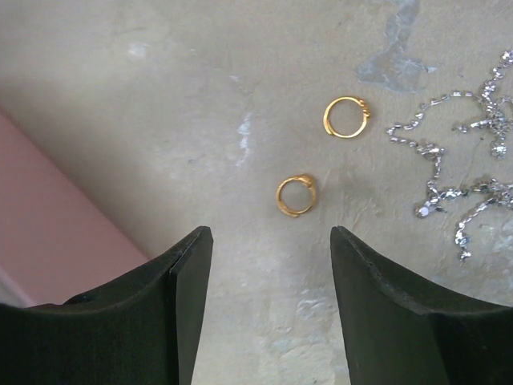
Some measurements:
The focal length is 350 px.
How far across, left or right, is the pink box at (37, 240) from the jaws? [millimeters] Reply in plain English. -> Something like 113 millimetres to the left.
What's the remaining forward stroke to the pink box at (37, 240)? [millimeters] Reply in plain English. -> Estimated 7 millimetres.
